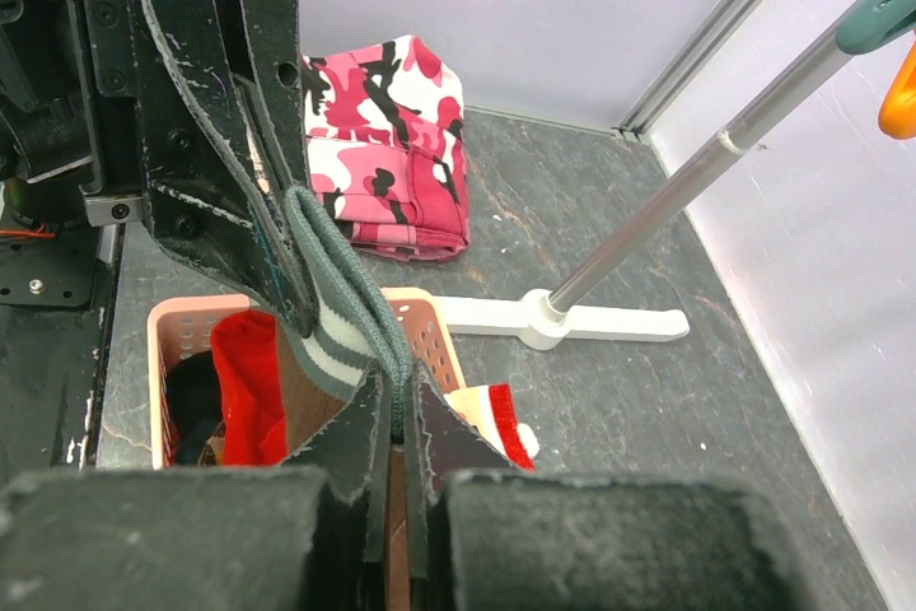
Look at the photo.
Q1. Does the orange clip at 915,102 appear on the right-hand side relative to the gripper?
a: Yes
b: No
A1. a

Q2. From this vantage point, how far off is the orange clip at 915,102?
a: 4 cm
b: 8 cm
c: 2 cm
d: 15 cm
A2. d

